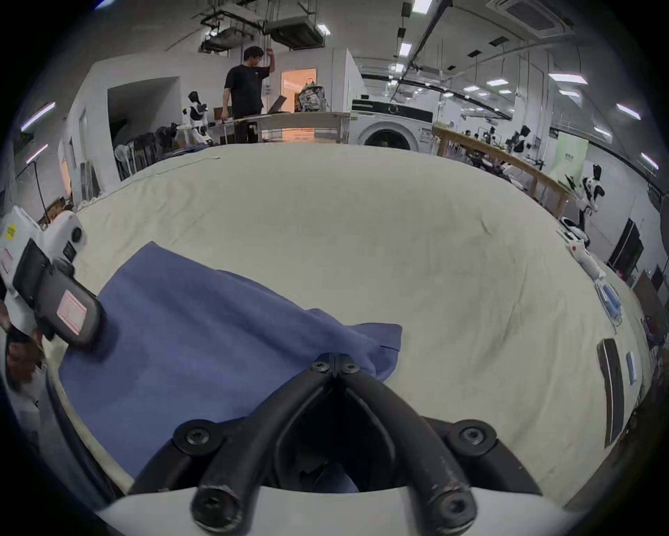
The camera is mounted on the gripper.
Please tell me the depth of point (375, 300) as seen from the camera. Somewhere near 0.161 meters.
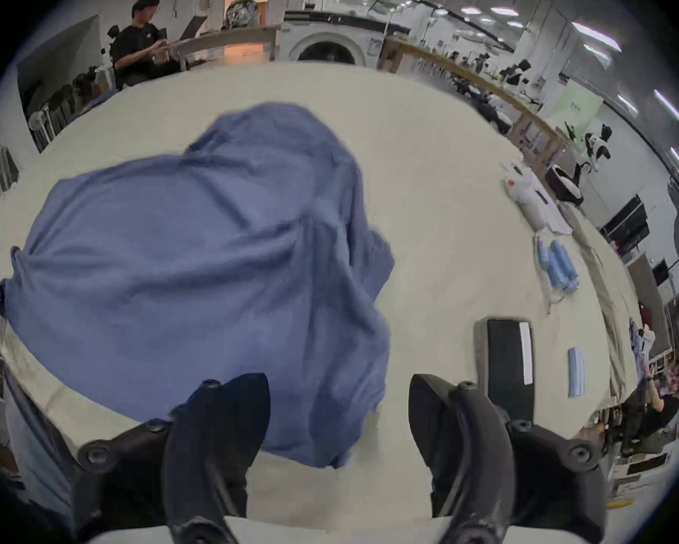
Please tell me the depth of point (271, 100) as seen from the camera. Somewhere near 0.342 meters.
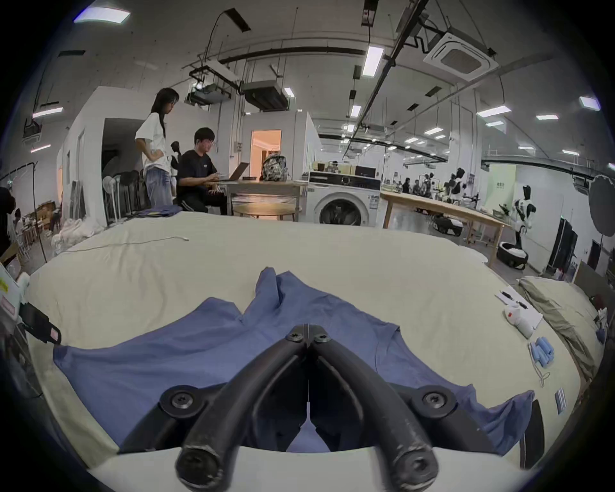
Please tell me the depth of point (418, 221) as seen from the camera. Somewhere near 4.648 meters.
